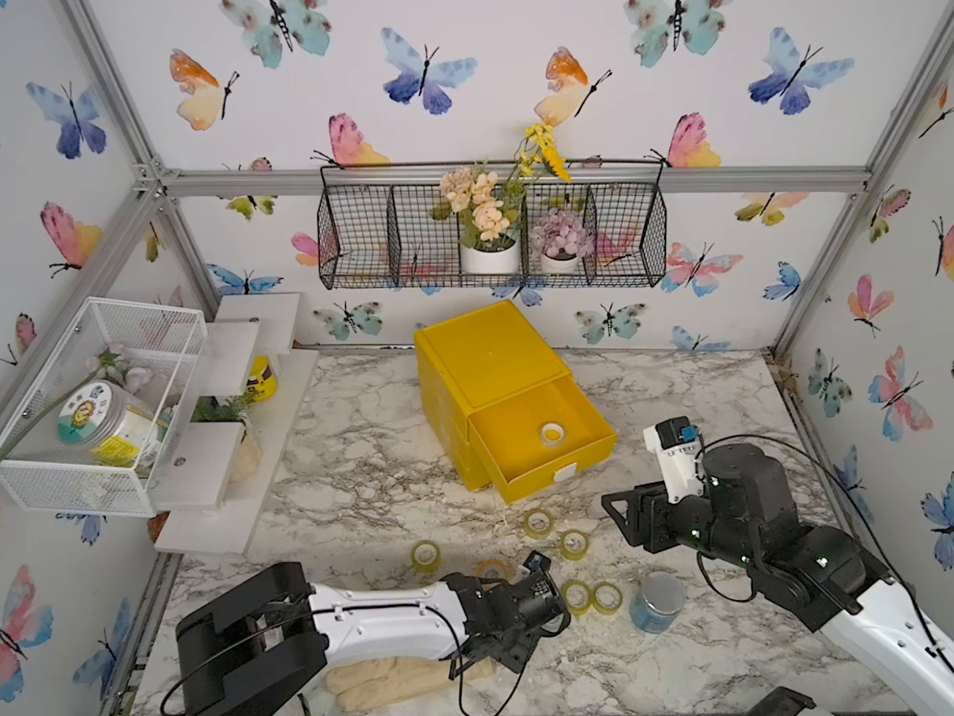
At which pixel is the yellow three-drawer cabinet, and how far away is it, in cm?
(505, 407), 85.5 cm
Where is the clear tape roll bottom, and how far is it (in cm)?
(553, 433), 90.0 cm
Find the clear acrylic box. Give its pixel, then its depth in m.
(90, 431), 0.632 m
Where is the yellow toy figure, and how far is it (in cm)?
(263, 383), 109.4 cm
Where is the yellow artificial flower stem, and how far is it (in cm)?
(538, 145), 83.0 cm
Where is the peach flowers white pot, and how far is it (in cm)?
(485, 208), 82.2 cm
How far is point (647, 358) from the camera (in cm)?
122.9
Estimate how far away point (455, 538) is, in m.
0.964
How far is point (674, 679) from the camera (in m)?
0.827
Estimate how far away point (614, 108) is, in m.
0.894
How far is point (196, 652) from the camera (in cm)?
45.7
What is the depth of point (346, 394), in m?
1.165
